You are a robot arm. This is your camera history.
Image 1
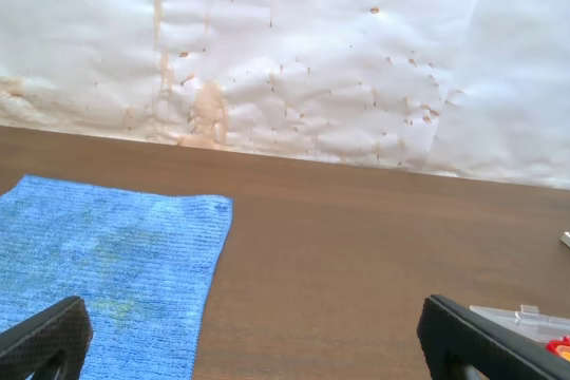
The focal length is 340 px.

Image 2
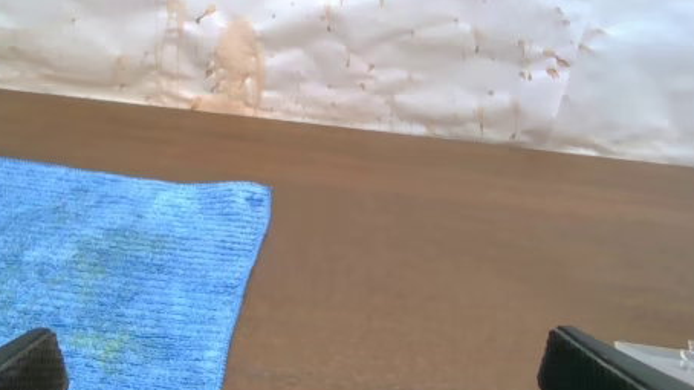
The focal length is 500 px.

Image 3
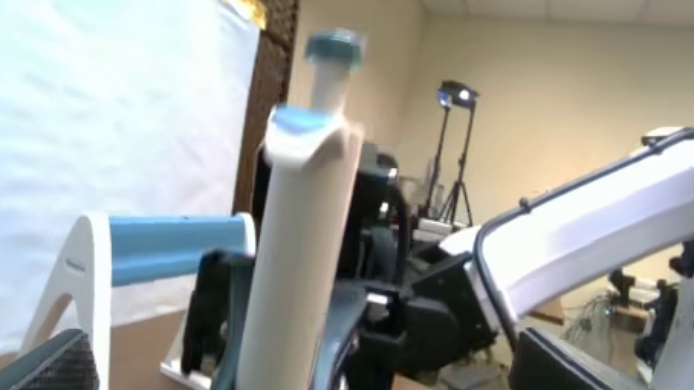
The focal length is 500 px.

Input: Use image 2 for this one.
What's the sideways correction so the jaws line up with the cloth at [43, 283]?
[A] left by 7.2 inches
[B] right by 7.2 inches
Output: [A] left by 7.2 inches
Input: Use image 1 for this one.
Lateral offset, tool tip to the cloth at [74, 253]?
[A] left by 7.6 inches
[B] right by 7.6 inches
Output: [A] left by 7.6 inches
